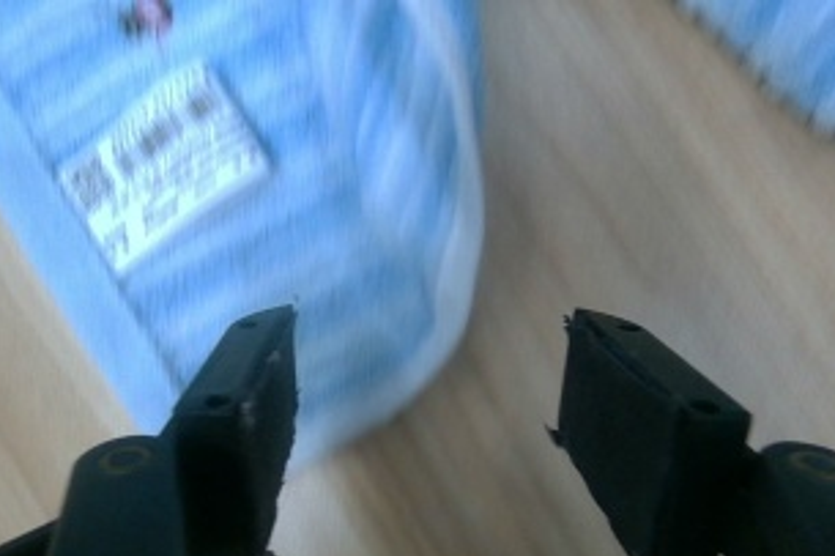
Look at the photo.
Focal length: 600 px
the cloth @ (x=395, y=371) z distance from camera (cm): 13.2
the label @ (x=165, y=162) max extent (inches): 1.6
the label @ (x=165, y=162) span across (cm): 2.8
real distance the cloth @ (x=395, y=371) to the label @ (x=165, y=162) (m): 0.069
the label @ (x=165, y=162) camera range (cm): 13.1
